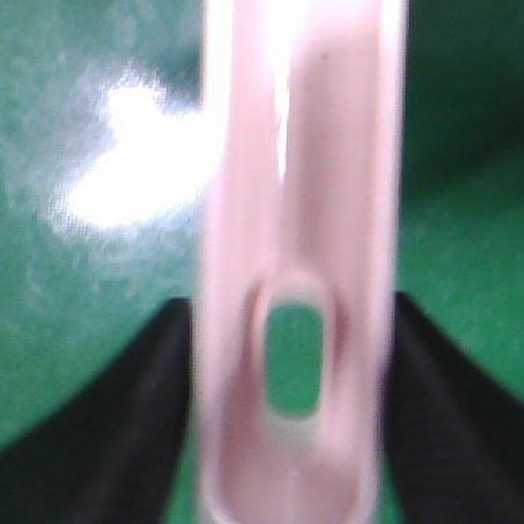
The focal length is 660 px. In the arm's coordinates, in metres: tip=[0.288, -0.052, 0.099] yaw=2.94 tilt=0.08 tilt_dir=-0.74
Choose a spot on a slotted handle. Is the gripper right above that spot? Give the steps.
Slotted handle: pixel (302, 216)
Where the gripper would land: (285, 339)
Offset right in the image ≈ 0.002 m
Offset up in the image ≈ 0.020 m
Image right, in the arm's axes = (cos(yaw), sin(yaw)) = (cos(2.94), sin(2.94)) = (-0.980, 0.200)
Image up, in the arm's axes = (-sin(yaw), cos(yaw)) = (-0.200, -0.980)
Move = offset right · image right + offset up · image up = 0.002 · (-0.980, 0.200) + 0.020 · (-0.200, -0.980) = (-0.006, -0.019) m
Target = tip + move = (0.288, -0.052) + (-0.006, -0.019) = (0.282, -0.071) m
Distance to move = √((-0.006)² + (-0.019)²) = 0.01992 m
Lined up (within 0.02 m)? 0.01992 < 0.02, so yes
